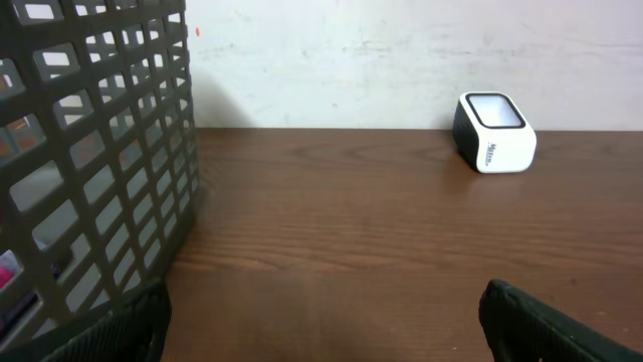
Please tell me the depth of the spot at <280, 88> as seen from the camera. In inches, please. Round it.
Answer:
23 in, roughly.
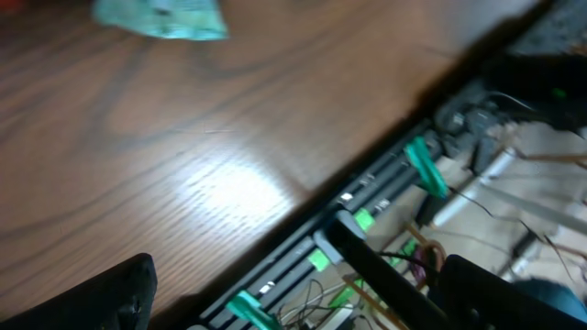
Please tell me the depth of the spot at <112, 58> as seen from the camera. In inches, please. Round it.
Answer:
8 in, roughly.
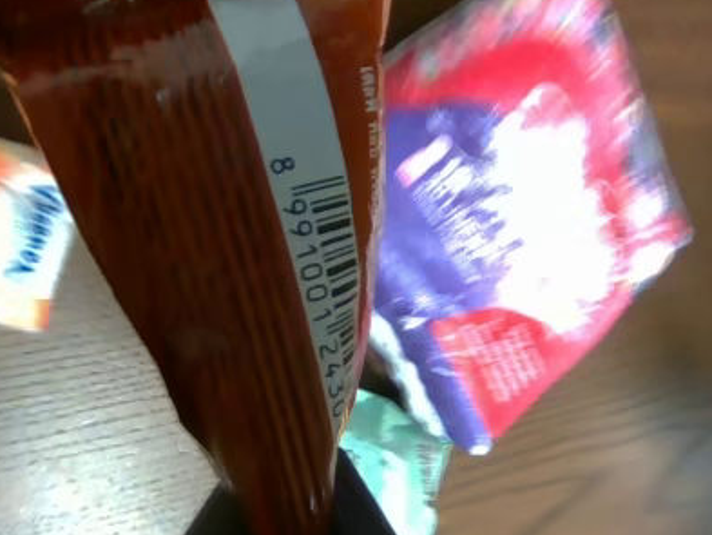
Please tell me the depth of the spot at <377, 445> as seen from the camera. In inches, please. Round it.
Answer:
8 in, roughly.
